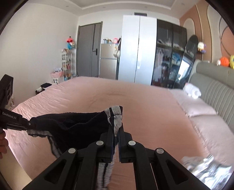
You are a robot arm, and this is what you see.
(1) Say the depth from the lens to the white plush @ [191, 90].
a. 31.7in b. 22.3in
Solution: a
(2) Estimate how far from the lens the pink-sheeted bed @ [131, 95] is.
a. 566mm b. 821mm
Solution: b
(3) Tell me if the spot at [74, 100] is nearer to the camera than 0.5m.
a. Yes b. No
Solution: b
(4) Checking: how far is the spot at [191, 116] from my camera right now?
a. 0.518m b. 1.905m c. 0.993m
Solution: a
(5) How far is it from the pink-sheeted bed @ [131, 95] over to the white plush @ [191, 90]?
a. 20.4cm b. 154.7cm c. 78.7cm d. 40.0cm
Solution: c
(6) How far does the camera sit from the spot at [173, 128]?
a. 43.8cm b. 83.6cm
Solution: a
